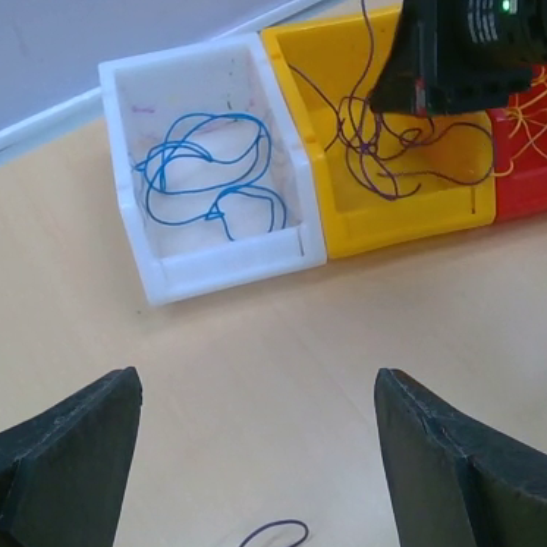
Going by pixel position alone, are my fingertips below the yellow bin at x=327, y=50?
Yes.
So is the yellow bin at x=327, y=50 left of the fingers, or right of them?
Hmm, right.
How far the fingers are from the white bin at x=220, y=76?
Looks like 349 millimeters.
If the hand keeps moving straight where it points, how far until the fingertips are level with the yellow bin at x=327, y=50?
Around 353 millimeters to go.
